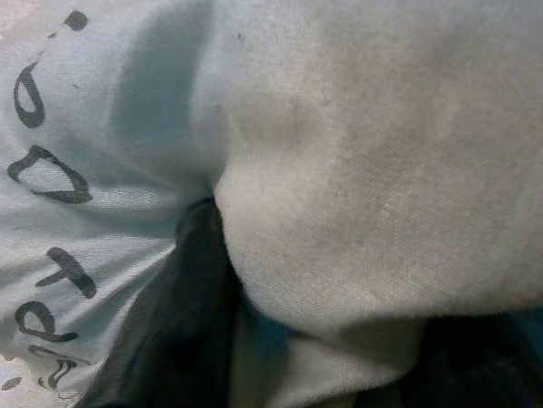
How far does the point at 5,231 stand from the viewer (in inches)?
3.74

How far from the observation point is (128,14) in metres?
0.064

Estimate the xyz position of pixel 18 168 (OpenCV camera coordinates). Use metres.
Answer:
(-0.059, -0.008, 0.087)

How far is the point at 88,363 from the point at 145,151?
0.064m

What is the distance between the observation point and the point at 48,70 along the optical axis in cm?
7.5

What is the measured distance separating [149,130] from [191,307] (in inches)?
1.33

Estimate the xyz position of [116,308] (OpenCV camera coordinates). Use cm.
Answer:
(-3.8, 2.6, 9.1)

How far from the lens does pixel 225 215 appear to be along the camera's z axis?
2.79 inches

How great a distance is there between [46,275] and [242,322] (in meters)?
0.057

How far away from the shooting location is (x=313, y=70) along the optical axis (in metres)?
0.053

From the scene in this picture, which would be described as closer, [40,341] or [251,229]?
[251,229]

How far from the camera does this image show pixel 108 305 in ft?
0.297

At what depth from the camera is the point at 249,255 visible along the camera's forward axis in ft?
0.210

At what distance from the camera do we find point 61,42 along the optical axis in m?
0.075

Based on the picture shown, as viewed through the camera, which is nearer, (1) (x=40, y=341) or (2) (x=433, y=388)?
(2) (x=433, y=388)

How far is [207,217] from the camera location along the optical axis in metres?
0.077

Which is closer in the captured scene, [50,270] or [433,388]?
[433,388]

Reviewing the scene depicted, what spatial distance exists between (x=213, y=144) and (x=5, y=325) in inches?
3.06

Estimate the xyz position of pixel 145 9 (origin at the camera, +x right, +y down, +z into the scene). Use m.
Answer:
(-0.021, -0.033, 0.062)

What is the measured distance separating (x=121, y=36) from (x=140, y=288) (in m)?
0.056

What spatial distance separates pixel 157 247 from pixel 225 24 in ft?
0.174
